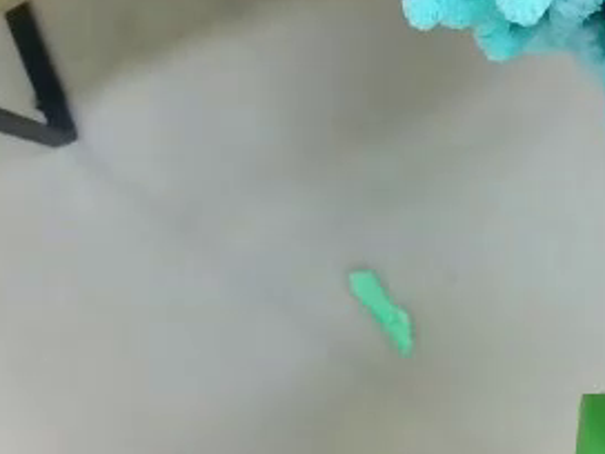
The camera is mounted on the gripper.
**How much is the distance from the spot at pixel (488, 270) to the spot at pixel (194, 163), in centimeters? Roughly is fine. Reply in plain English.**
Estimated: 14 centimeters.

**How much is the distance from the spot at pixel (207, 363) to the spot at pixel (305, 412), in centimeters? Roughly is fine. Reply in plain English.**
Estimated: 5 centimeters.

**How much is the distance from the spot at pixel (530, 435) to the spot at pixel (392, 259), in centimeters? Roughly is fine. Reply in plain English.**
Estimated: 11 centimeters.

